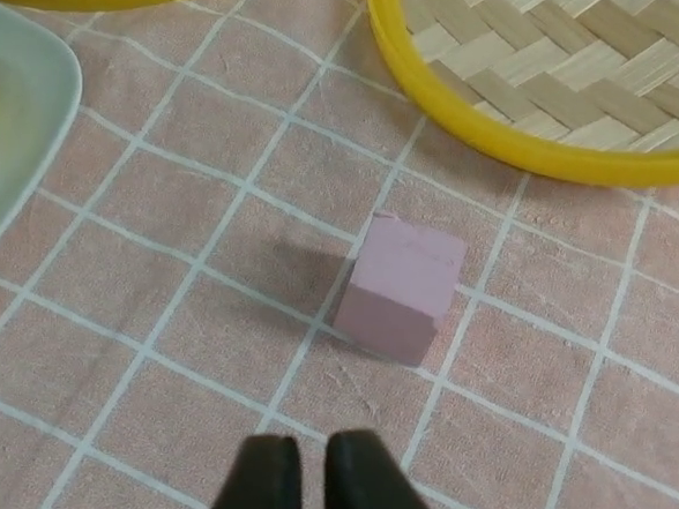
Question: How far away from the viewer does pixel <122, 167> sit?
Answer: Approximately 0.407 metres.

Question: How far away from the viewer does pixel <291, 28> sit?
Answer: Approximately 0.464 metres.

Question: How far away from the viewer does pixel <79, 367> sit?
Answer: Approximately 0.356 metres.

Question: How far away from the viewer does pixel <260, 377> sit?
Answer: Approximately 0.367 metres.

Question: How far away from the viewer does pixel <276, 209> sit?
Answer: Approximately 0.408 metres.

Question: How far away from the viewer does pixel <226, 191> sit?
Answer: Approximately 0.409 metres.

